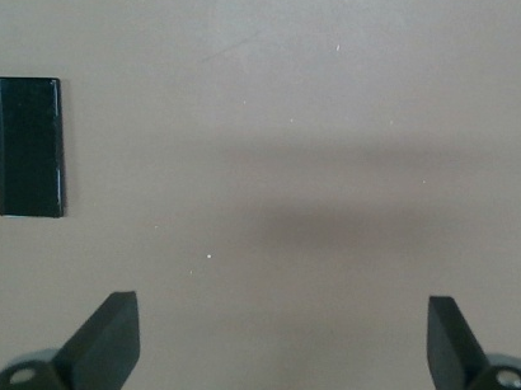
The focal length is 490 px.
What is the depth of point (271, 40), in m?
0.534
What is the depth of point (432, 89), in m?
0.539
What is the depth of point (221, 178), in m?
0.553
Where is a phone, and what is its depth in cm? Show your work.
Location: (28, 126)
Opposite edges: (25, 78), (32, 216)
Apparent size = √((32 − 25)² + (216 − 78)²) = 138 px
Real size ≈ 15.7 cm
Distance = focal length × real size / apparent size = 490 × 15.7 / 138 = 55.7 cm
